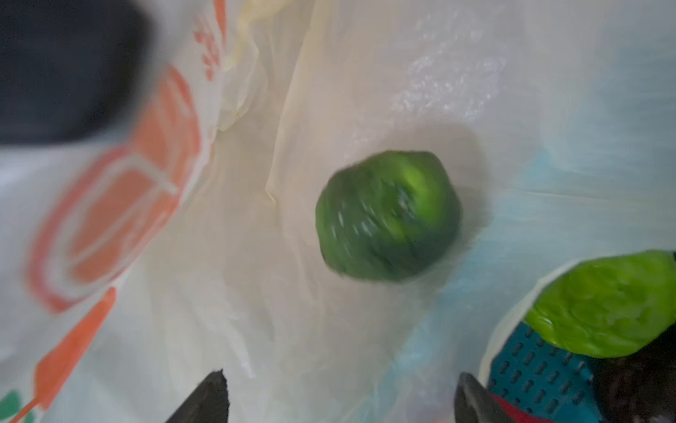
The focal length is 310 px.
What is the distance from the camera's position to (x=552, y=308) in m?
0.156

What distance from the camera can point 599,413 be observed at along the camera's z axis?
0.199 meters

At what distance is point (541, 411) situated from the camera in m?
0.206

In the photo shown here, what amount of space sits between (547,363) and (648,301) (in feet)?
0.283

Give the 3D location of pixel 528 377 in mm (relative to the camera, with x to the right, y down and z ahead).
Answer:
(129, 104, 209)

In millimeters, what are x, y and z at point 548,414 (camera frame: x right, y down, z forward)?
(140, 125, 205)

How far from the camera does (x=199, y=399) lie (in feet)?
0.274

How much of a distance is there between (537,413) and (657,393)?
0.071 m

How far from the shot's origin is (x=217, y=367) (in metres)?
0.246

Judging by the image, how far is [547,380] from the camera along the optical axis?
20.8 centimetres

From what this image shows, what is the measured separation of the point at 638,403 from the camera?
0.523ft

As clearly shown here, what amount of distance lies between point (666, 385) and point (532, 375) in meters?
0.067

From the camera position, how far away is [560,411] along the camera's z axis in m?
0.204

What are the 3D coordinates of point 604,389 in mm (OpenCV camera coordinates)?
(157, 98, 180)

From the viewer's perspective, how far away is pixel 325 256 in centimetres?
17.3
